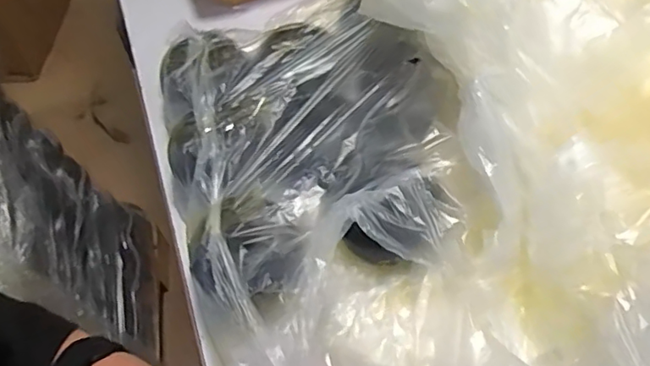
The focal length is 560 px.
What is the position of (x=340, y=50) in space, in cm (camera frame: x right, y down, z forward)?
(2.1, -17.8, 76.3)

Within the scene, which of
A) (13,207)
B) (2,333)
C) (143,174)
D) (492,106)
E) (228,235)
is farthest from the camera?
(143,174)

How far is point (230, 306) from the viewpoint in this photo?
59.5cm

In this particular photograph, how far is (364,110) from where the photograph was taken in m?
0.696

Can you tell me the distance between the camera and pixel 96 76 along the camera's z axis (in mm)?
1776

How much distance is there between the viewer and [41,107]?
179.0 cm

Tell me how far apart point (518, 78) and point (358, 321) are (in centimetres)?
29.9

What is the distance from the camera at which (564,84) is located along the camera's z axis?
0.520 metres

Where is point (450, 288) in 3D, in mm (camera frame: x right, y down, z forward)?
(137, 116, 609)

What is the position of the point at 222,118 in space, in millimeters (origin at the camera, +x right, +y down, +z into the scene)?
(-129, -81, 718)

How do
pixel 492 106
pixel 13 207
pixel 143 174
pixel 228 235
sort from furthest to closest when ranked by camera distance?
1. pixel 143 174
2. pixel 13 207
3. pixel 228 235
4. pixel 492 106

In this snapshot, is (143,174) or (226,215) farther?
(143,174)

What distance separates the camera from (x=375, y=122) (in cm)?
67.8

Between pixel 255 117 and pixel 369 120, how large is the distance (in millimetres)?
148

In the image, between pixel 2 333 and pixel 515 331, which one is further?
pixel 515 331

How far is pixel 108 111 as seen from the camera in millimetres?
1750

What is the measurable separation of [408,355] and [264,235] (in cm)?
20.3

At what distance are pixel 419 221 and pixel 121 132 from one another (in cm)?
143.2

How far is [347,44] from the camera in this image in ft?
2.508

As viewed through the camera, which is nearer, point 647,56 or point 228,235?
point 647,56

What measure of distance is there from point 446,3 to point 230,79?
0.309 metres

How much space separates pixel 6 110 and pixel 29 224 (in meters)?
0.267

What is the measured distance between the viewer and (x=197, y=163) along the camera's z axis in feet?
2.274
